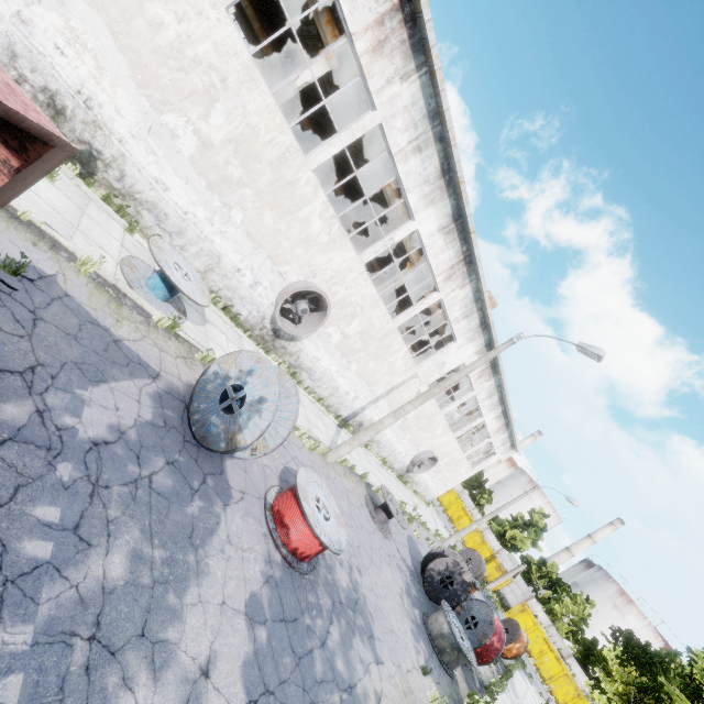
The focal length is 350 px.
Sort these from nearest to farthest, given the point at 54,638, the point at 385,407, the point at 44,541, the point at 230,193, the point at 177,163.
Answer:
the point at 54,638, the point at 44,541, the point at 177,163, the point at 230,193, the point at 385,407

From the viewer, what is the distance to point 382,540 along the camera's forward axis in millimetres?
14133

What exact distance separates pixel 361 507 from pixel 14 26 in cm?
1651

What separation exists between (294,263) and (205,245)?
3.06m

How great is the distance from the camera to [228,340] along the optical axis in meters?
11.9

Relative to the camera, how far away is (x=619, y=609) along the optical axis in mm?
59562

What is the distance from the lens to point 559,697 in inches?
1277

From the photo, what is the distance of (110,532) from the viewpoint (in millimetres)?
4309

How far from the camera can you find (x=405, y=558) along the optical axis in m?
15.7

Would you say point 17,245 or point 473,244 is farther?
point 473,244

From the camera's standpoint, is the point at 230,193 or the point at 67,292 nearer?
the point at 67,292

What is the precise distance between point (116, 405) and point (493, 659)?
658 inches

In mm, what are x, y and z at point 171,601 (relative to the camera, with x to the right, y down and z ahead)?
(-2309, 3180, 4492)

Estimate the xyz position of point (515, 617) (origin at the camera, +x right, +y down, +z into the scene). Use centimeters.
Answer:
(1708, 2778, 3681)

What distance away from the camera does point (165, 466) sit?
5.79 metres

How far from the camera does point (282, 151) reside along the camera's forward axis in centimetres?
1054

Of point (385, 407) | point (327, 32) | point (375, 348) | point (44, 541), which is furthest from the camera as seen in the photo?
point (385, 407)

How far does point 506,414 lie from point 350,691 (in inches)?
956

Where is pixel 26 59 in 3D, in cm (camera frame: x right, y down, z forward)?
(-707, -635, 765)

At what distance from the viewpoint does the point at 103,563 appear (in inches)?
159

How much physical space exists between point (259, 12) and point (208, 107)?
1916cm

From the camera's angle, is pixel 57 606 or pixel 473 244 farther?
pixel 473 244

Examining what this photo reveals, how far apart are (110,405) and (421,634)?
1244 centimetres
